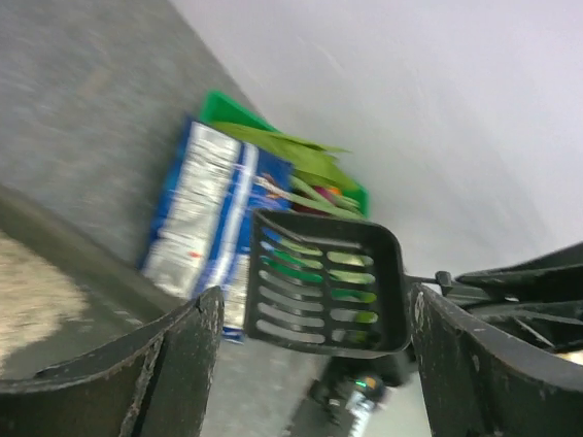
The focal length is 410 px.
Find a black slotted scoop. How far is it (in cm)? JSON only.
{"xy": [328, 295], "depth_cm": 27.5}
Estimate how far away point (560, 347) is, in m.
0.29
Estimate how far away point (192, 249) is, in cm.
50.3
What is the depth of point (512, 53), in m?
0.61
